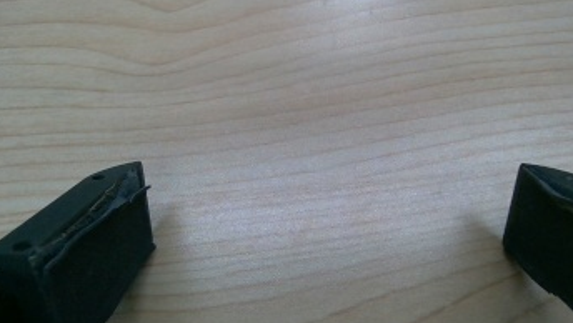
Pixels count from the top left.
How far does the point at (540, 139) lie from the point of view of this shot? Around 10.5 centimeters.
What's the distance to the point at (260, 35) from the camera position? About 12.4 centimeters.
Please report the distance between the lens and the point at (255, 240). About 9.2 centimeters.
Between the point at (540, 139) and the point at (84, 107), what's the distance? Approximately 13.8 centimeters.
The point at (545, 37) — depth? I'd estimate 12.1 centimeters.
Is distance camera to the point at (85, 119) smaller than 18 centimeters? Yes.
Estimate how far from the lens the point at (104, 99) is. Its depth is about 11.4 centimeters.
Estimate depth: the point at (84, 107). It's 11.2 centimeters away.
